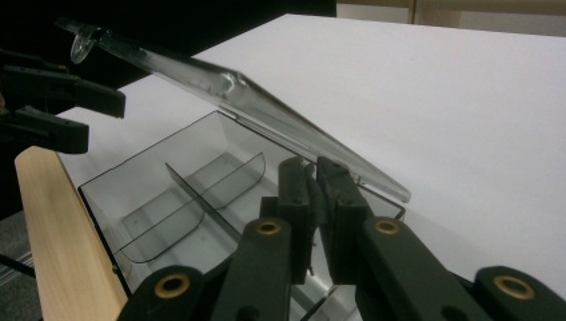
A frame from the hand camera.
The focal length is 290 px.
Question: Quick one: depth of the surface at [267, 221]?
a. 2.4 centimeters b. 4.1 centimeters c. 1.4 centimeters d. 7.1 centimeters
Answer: d

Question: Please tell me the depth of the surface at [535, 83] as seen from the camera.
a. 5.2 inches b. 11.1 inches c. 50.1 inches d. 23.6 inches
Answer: b

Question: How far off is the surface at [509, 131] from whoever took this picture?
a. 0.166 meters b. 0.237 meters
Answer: b

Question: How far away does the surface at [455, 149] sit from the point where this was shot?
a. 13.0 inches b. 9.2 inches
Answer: b

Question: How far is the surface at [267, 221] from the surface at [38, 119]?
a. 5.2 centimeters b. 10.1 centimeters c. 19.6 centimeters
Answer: c

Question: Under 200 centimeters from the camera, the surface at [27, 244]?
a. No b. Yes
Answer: b

